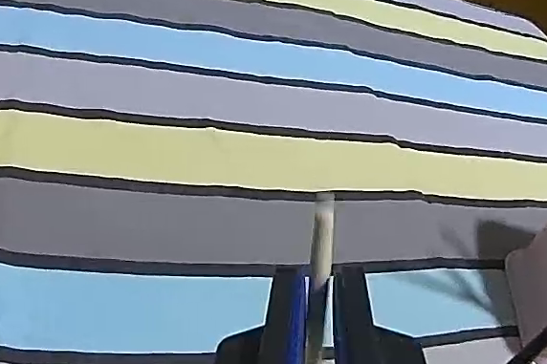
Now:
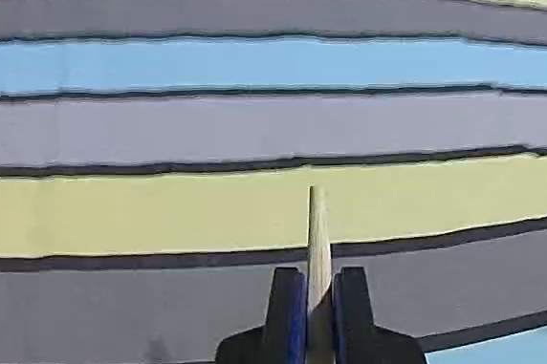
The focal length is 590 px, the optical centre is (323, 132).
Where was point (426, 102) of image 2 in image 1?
[314, 94]
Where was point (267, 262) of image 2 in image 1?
[175, 192]
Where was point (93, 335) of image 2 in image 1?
[34, 230]
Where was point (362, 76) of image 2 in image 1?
[264, 68]
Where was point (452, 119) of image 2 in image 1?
[333, 110]
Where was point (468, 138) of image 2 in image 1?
[344, 125]
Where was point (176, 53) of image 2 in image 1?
[116, 29]
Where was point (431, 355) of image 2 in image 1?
hidden
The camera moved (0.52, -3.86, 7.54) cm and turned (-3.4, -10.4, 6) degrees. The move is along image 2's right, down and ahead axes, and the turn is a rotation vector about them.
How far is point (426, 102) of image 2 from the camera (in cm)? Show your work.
Same point in image 1: (314, 94)
Lens distortion: small
Without the rotation = (314, 94) rotated by (3.4, 10.4, -6) degrees = (416, 53)
Parallax in y = 53 - 102 = -49 px
Pixels from centre = 53 - 132 = -79 px
Depth = (focal length * move down - pixels from centre * move ahead) / parallax = (590 * (-3.86) - (-79) * 7.54) / (-49) = (-2277.4 - (-595.66)) / (-49) = -1681.74 / (-49) = 34.3 cm
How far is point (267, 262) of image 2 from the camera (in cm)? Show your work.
Same point in image 1: (175, 192)
Lens distortion: small
Without the rotation = (175, 192) rotated by (3.4, 10.4, -6) degrees = (290, 165)
Parallax in y = 165 - 262 = -97 px
Pixels from centre = 165 - 132 = 33 px
Depth = (focal length * move down - pixels from centre * move ahead) / parallax = (590 * (-3.86) - 33 * 7.54) / (-97) = (-2277.4 - 248.82) / (-97) = -2526.22 / (-97) = 26.0 cm
